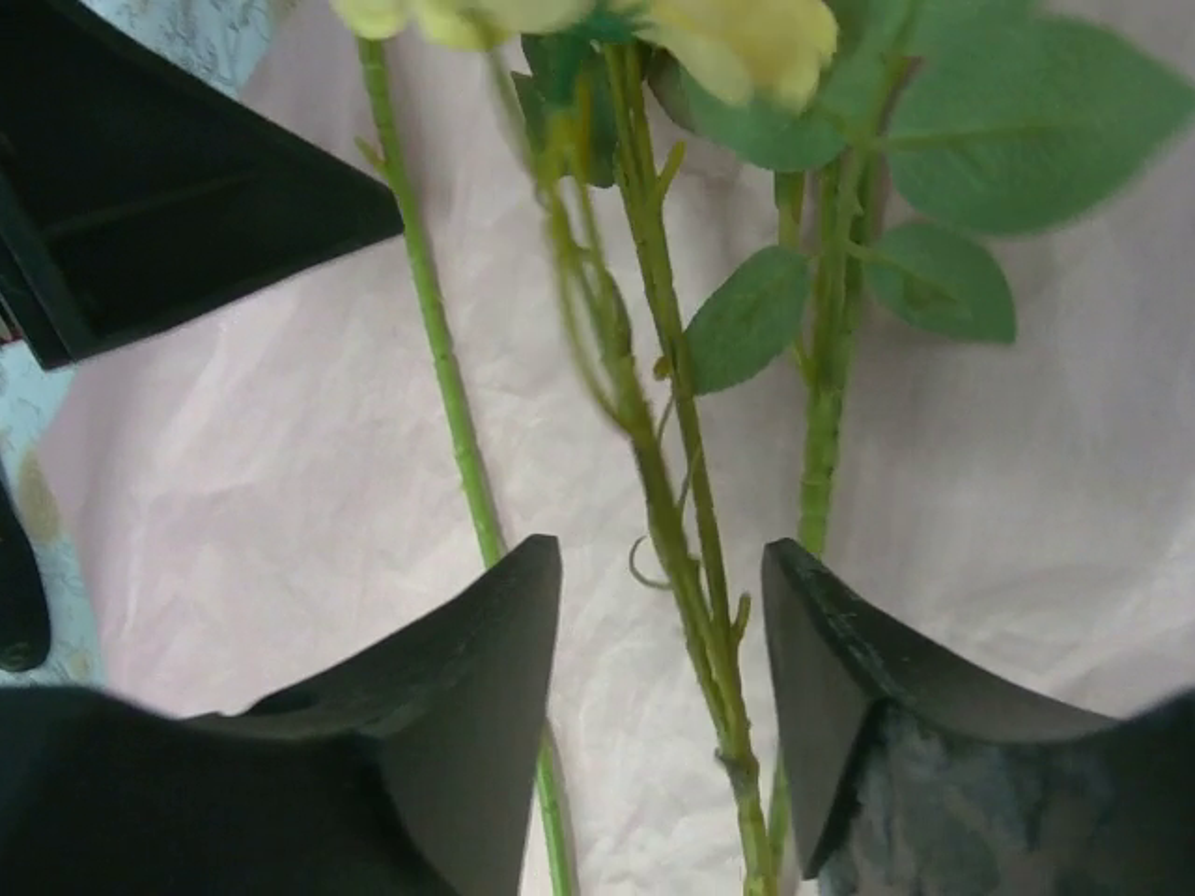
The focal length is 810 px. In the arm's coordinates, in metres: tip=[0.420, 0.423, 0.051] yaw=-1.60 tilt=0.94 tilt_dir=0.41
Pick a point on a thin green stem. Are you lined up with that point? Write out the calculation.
Thin green stem: at (561, 844)
Going straight down, the gripper lands at: (753, 528)
Offset right in the picture ≈ -0.056 m
Offset up in the picture ≈ -0.091 m
Picture right, in the arm's axes = (cos(yaw), sin(yaw)) = (cos(-1.60), sin(-1.60)) = (-0.029, -1.000)
Picture up, in the arm's axes = (-sin(yaw), cos(yaw)) = (1.000, -0.029)
Move = offset right × picture right + offset up × picture up = -0.056 × (-0.029, -1.000) + (-0.091) × (1.000, -0.029) = (-0.089, 0.059) m
New position = tip + move = (0.420, 0.423) + (-0.089, 0.059) = (0.331, 0.482) m
Length of the move = √((-0.089)² + 0.059²) = 0.107 m
Lined up (within 0.02 m)? 0.107 ≥ 0.02, so no
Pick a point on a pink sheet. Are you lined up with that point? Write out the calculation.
Pink sheet: at (1143, 508)
Going straight down, the gripper lands at: (753, 528)
Offset right in the picture ≈ 0.078 m
Offset up in the picture ≈ 0.008 m
Picture right, in the arm's axes = (cos(yaw), sin(yaw)) = (cos(-1.60), sin(-1.60)) = (-0.029, -1.000)
Picture up, in the arm's axes = (-sin(yaw), cos(yaw)) = (1.000, -0.029)
Move = offset right × picture right + offset up × picture up = 0.078 × (-0.029, -1.000) + 0.008 × (1.000, -0.029) = (0.006, -0.078) m
New position = tip + move = (0.420, 0.423) + (0.006, -0.078) = (0.426, 0.345) m
Length of the move = √(0.006² + (-0.078)²) = 0.078 m
Lined up (within 0.02 m)? 0.078 ≥ 0.02, so no
